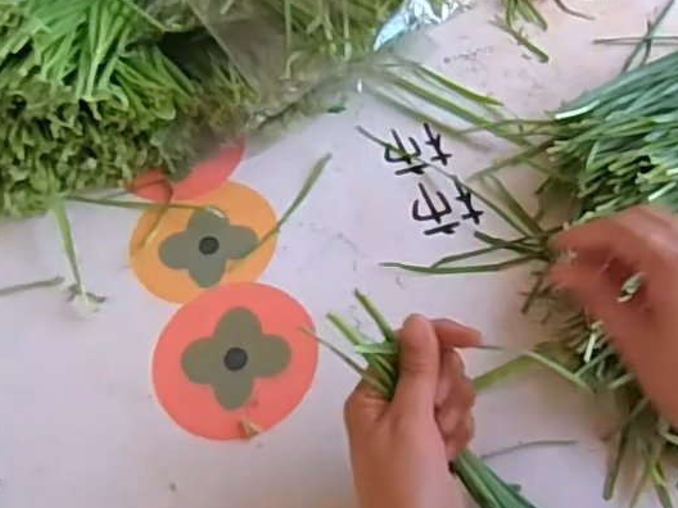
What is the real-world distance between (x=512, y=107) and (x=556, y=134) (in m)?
0.060

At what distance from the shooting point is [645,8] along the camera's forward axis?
62.8 centimetres

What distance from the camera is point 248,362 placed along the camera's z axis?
1.492ft

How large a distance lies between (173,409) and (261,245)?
0.394ft

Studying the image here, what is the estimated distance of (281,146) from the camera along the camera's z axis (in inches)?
21.74

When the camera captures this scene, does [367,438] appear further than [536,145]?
No

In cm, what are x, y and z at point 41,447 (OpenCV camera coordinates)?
(-15.9, 10.4, 43.8)

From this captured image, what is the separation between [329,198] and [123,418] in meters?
0.190

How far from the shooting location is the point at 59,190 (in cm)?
52.4

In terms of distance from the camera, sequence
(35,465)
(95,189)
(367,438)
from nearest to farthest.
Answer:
(367,438), (35,465), (95,189)

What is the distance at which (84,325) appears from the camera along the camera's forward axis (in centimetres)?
47.9

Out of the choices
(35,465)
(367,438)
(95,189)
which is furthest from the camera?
(95,189)

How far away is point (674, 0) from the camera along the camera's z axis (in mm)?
633

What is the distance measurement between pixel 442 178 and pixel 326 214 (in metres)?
0.088

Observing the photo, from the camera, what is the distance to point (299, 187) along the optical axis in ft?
1.733

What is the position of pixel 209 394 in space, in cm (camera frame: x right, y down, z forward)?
(-7.1, 7.9, 44.6)

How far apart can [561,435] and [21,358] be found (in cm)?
32.0

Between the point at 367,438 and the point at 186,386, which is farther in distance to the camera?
the point at 186,386

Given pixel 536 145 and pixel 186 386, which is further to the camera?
pixel 536 145

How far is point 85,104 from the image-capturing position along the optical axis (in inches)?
19.42

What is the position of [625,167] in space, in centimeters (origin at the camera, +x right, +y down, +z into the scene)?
(18.7, -5.7, 45.6)

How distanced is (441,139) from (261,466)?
26.8cm

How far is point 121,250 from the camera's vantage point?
506 mm
